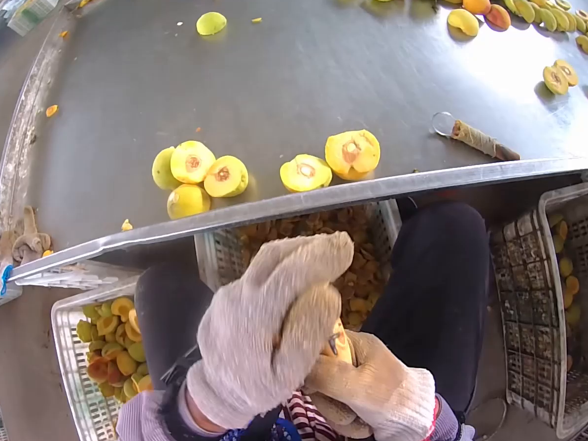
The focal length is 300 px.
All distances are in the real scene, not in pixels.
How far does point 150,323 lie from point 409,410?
1.230 feet

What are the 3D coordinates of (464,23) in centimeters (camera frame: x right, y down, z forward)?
(33.0, -37.7, 41.1)

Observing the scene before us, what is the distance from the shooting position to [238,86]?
458mm

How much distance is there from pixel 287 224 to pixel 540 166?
0.585 meters

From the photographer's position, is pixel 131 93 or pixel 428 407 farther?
pixel 131 93

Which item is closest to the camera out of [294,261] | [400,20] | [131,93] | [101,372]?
[294,261]

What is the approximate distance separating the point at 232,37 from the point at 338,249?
503mm

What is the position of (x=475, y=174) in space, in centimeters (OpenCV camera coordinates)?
(22.4, -6.1, 32.1)

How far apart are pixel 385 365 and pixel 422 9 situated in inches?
24.53

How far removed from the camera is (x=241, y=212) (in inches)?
13.66

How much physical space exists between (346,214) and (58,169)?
2.247 feet

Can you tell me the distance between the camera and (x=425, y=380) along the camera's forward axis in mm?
200

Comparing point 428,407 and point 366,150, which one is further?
point 366,150

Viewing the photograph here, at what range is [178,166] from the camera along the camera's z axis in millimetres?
387

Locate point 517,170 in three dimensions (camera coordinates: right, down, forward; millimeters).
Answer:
(295, -74, 313)

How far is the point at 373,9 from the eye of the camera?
47.0 centimetres

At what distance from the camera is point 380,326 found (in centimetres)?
33.9

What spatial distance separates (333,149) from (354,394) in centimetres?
27.9

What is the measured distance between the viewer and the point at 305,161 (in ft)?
1.232

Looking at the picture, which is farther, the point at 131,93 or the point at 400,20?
the point at 131,93

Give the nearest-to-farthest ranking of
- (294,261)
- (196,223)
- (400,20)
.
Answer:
(294,261), (196,223), (400,20)

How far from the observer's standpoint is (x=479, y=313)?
0.282 m

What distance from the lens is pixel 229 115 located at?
0.447 meters
